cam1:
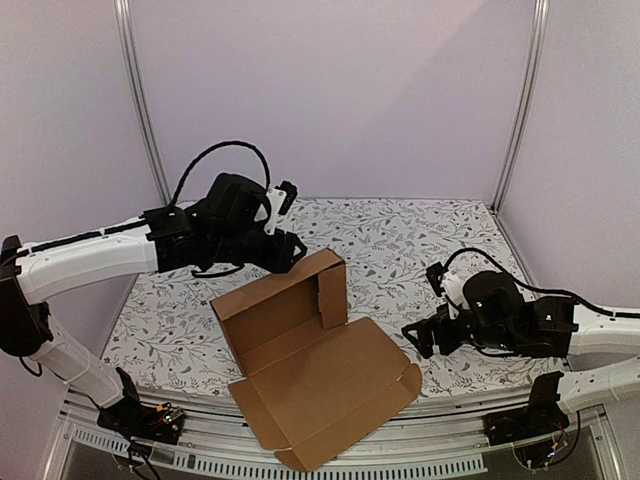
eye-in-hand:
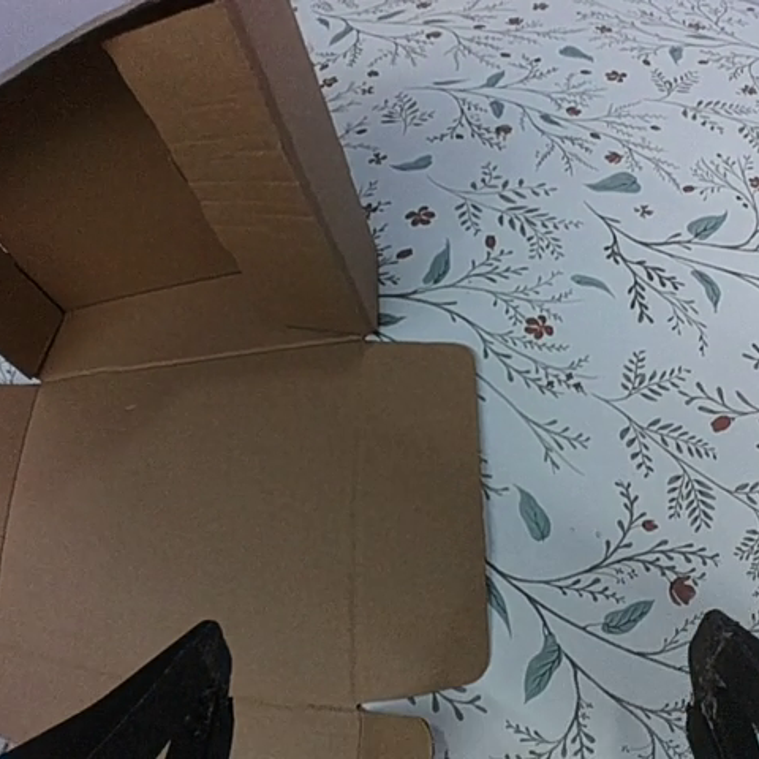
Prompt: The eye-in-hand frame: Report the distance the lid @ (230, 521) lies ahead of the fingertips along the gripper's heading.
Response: About 13.1 cm

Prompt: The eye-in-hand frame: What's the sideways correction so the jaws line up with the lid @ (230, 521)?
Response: Left: 11.1 cm

